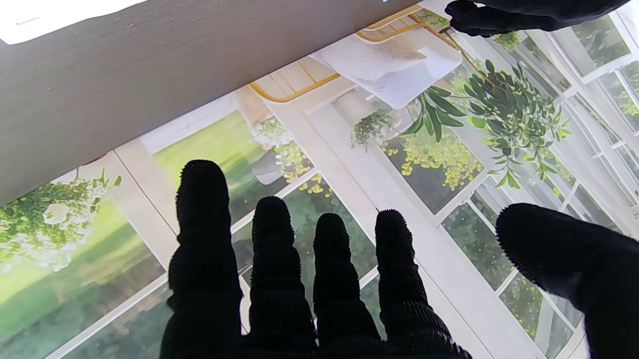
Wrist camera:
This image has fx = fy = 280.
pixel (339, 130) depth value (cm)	54.5
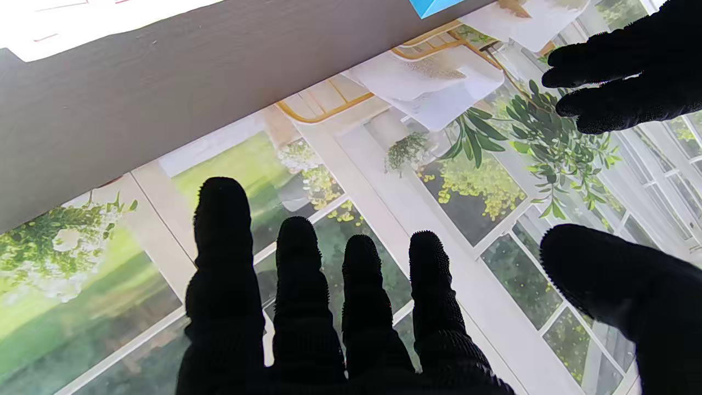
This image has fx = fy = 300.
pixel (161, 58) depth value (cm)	28.4
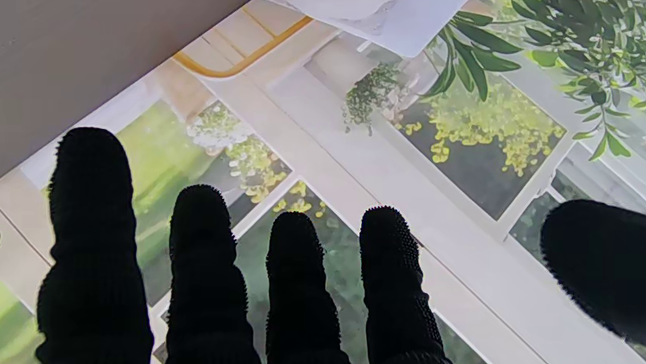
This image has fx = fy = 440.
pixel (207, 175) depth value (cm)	49.2
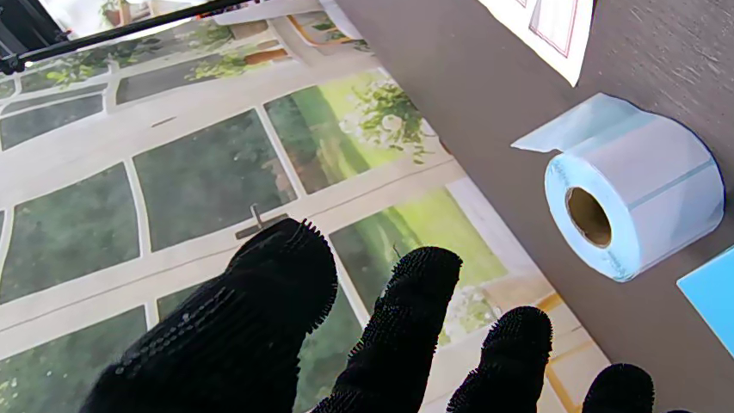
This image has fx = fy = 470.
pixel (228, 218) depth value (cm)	64.0
